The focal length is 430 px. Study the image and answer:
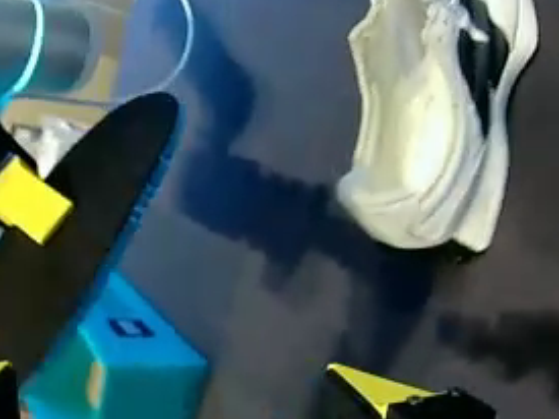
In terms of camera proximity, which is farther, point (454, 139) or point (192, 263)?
point (192, 263)

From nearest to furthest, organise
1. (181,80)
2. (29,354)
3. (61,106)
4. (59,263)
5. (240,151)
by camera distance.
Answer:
1. (29,354)
2. (59,263)
3. (240,151)
4. (181,80)
5. (61,106)

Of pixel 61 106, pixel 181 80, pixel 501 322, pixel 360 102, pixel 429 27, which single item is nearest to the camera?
pixel 429 27

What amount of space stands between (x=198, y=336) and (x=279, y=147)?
26.4 centimetres

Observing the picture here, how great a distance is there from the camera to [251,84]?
0.544 metres

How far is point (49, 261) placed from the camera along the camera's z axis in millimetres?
141

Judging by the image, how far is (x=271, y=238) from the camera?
1.552 ft

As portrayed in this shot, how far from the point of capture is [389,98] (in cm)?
29.9

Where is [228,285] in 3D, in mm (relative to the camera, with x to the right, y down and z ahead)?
(-60, 93, 515)

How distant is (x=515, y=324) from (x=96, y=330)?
18.40 inches

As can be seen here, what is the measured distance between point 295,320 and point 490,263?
0.679 feet

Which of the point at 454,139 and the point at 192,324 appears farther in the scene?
the point at 192,324

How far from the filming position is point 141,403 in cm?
45.3

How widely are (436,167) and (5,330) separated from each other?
23.5cm

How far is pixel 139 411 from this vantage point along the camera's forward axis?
45.2 cm

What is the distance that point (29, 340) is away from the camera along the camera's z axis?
0.392ft

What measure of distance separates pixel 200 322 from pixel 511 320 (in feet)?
1.286

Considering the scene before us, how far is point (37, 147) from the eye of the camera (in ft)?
5.845

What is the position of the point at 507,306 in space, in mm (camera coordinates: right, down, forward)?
(167, 66, 273)

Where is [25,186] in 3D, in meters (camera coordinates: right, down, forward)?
(-0.104, -0.010, 0.156)

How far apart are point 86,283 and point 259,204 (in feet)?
1.244

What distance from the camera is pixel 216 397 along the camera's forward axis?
0.490m

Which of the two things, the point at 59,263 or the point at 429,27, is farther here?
the point at 429,27
